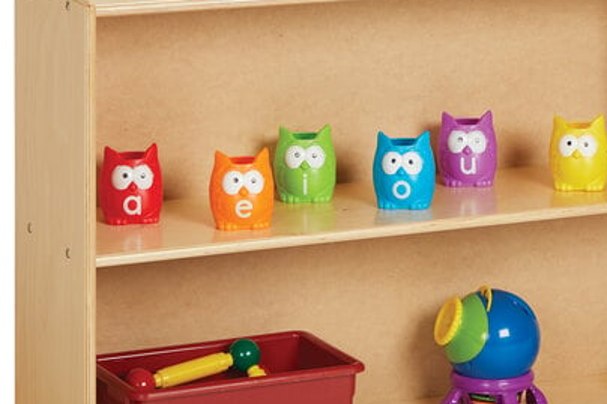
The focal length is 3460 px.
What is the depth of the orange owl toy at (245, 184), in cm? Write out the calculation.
Edges: (262, 148), (262, 230)
Actual span ≈ 16.0 cm
Apparent span = 230 − 148 = 82 px
Depth = focal length × actual span / apparent span = 3460 × 16.0 / 82 = 675.1 cm
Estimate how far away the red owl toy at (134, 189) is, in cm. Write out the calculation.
Edges: (130, 151), (130, 225)
Actual span ≈ 14.3 cm
Apparent span = 225 − 151 = 74 px
Depth = focal length × actual span / apparent span = 3460 × 14.3 / 74 = 668.6 cm
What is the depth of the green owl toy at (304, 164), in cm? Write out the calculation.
Edges: (304, 131), (304, 204)
Actual span ≈ 14.6 cm
Apparent span = 204 − 131 = 73 px
Depth = focal length × actual span / apparent span = 3460 × 14.6 / 73 = 692.0 cm
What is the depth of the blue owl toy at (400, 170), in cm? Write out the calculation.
Edges: (404, 137), (404, 211)
Actual span ≈ 14.7 cm
Apparent span = 211 − 137 = 74 px
Depth = focal length × actual span / apparent span = 3460 × 14.7 / 74 = 687.3 cm
